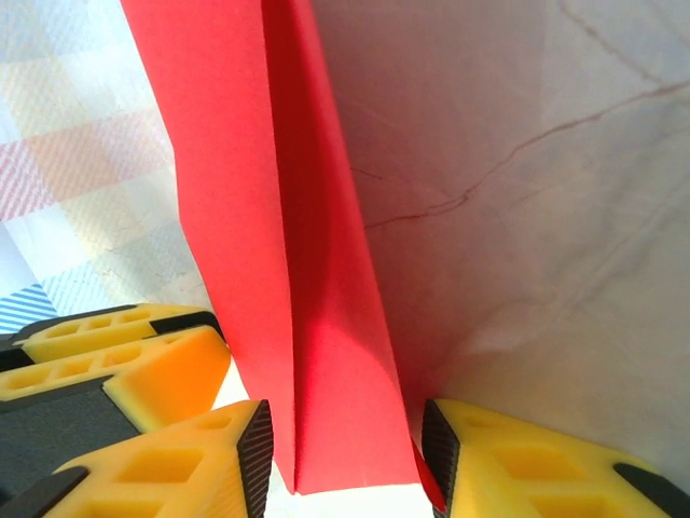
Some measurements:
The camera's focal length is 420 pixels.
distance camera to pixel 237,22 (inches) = 3.1
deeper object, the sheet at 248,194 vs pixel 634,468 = sheet at 248,194
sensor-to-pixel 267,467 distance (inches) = 3.6
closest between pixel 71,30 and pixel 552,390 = pixel 552,390
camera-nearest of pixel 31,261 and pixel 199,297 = pixel 199,297
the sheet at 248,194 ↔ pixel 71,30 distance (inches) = 3.5
